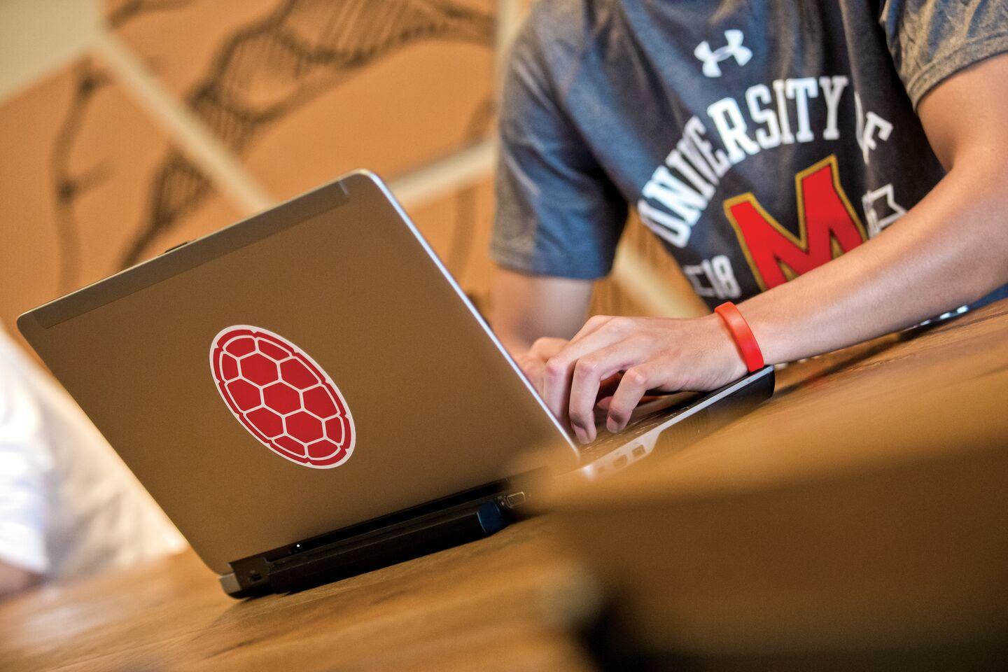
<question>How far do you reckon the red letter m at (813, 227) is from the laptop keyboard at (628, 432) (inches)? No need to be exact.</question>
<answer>18 in</answer>
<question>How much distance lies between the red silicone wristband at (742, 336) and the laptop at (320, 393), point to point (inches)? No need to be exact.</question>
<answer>11 in</answer>
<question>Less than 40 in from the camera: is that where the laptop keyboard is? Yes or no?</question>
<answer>Yes</answer>
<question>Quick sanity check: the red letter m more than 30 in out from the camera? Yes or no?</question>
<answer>Yes</answer>
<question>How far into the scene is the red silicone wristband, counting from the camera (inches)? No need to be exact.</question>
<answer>31 in</answer>
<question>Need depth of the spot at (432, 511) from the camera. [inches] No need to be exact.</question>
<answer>28 in</answer>
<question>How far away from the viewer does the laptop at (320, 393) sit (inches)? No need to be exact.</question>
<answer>27 in</answer>
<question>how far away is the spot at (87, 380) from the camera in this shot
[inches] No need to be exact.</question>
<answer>29 in</answer>
